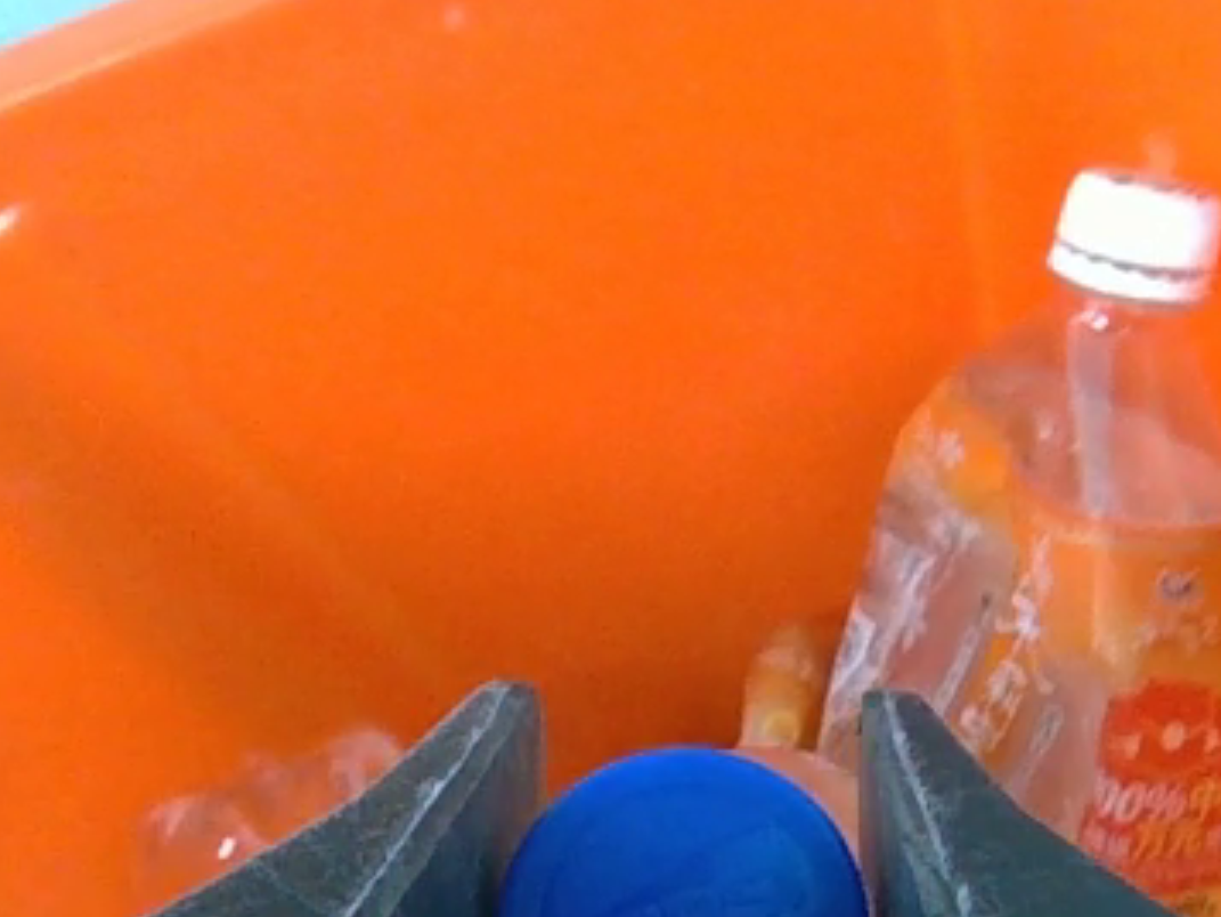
Moving the white cap near column 1137, row 244 over to the blue-capped bottle requires a horizontal shift in the frame to the left.
Since the orange bin near column 299, row 364 won't move, the blue-capped bottle must go to the left in the image to meet it.
In distance from the camera, the blue-capped bottle compared with the white cap near column 1137, row 244 is closer.
the depth move for the blue-capped bottle to reach the orange bin near column 299, row 364, relative to the camera, is farther
Looking at the image, the blue-capped bottle is positioned relative to the white cap near column 1137, row 244 in this vertical direction: down.
